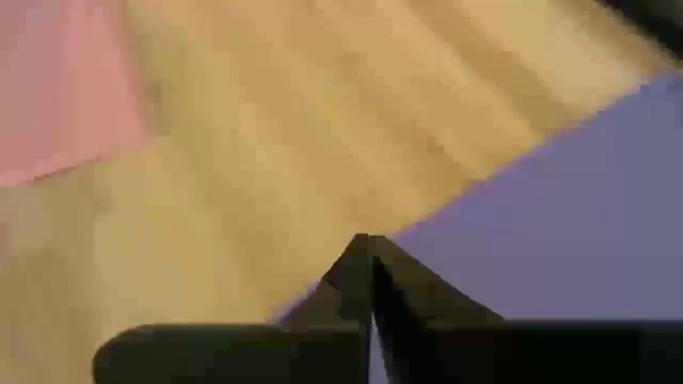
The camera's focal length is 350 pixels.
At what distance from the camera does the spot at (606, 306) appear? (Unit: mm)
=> Around 168 millimeters.
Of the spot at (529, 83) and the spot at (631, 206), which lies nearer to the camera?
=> The spot at (631, 206).
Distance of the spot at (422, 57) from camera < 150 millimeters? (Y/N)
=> N.
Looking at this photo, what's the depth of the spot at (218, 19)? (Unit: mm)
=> Around 240 millimeters.
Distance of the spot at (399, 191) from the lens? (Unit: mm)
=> Around 191 millimeters.
